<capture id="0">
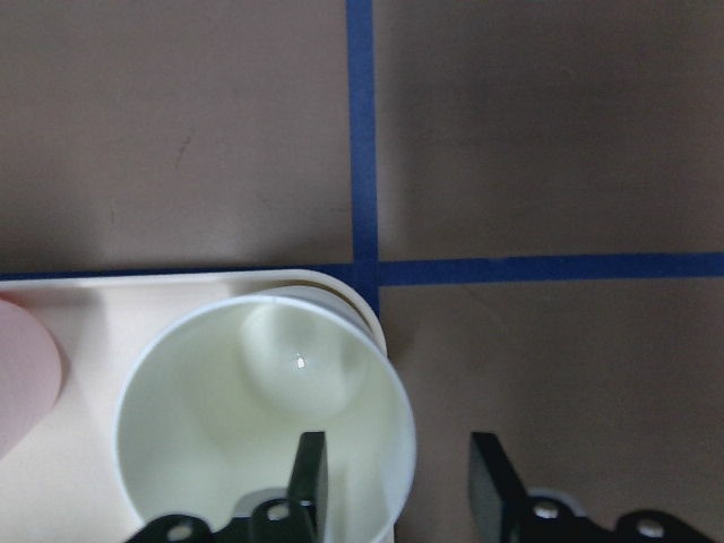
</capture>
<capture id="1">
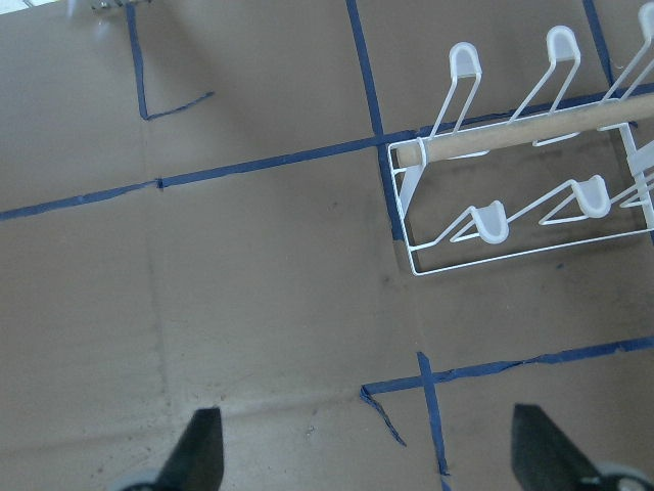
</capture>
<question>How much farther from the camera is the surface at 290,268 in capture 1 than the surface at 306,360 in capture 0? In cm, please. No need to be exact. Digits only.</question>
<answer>26</answer>
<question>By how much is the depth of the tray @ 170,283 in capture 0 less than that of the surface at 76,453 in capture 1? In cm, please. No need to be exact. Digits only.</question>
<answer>26</answer>
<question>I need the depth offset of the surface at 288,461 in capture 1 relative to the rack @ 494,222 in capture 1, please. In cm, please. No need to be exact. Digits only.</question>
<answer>14</answer>
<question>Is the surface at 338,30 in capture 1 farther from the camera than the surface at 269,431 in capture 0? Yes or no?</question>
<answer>yes</answer>
